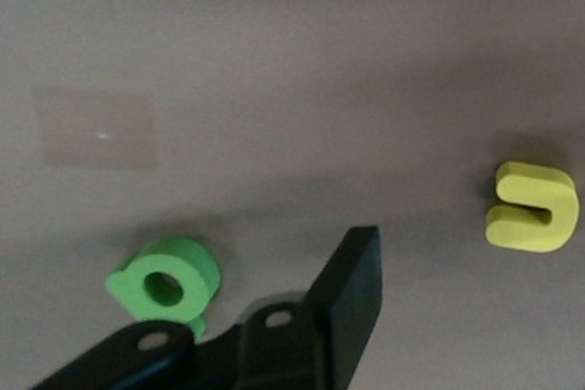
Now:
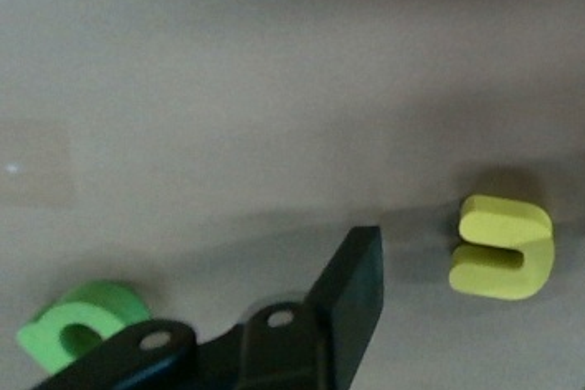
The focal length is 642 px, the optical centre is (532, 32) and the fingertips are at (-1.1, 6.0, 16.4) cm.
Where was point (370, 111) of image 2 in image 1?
[407, 83]
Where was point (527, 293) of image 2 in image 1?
[556, 245]
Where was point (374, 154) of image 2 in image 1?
[419, 124]
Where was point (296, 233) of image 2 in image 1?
[349, 195]
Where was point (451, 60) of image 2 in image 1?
[475, 35]
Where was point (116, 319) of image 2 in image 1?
[193, 269]
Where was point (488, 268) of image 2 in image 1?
[521, 224]
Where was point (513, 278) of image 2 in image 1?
[543, 232]
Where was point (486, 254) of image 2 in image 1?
[519, 212]
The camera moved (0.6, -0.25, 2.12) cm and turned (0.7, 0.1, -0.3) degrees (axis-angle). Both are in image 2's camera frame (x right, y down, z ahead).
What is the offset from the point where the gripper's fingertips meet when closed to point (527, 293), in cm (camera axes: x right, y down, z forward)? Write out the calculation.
Match in image 1: (556, 245)
Lens distortion: small
With the camera's turn undone = (556, 245) rotated by (-0.7, -0.1, 0.3) degrees = (554, 254)
Shift in y = 254 − 293 = -39 px
Pixels from centre = 254 − 32 = 222 px
Depth = (focal length × move down − pixels from centre × move ahead) / shift = (642 × (-0.25) − 222 × 2.12) / (-39) = (-160.5 − 470.64) / (-39) = -631.14 / (-39) = 16.2 cm
Right of the camera = (x − centre x) × depth / focal length = (527 − 532) × 16.2 / 642 = -0.1 cm
Down from the camera = (y − centre y) × depth / focal length = (293 − 32) × 16.2 / 642 = 6.6 cm
Offset = (right, down, depth) − fingertips = (-0.1, 6.6, 16.2) − (-1.1, 6.0, 16.4) = (1.0, 0.6, -0.2) cm
Between the fingers? yes
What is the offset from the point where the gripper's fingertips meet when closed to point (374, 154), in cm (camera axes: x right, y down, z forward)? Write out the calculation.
Match in image 1: (419, 124)
Lens distortion: small
With the camera's turn undone = (419, 124) rotated by (-0.7, -0.1, 0.3) degrees = (417, 131)
Shift in x = 417 − 374 = 43 px
Pixels from centre = 417 − 532 = -115 px
Depth = (focal length × move right − pixels from centre × move ahead) / shift = (642 × 0.6 − (-115) × 2.12) / 43 = (385.2 − (-243.8)) / 43 = 629 / 43 = 14.6 cm
Right of the camera = (x − centre x) × depth / focal length = (374 − 532) × 14.6 / 642 = -3.6 cm
Down from the camera = (y − centre y) × depth / focal length = (154 − 32) × 14.6 / 642 = 2.8 cm
Offset = (right, down, depth) − fingertips = (-3.6, 2.8, 14.6) − (-1.1, 6.0, 16.4) = (-2.5, -3.2, -1.8) cm
Between the fingers? no
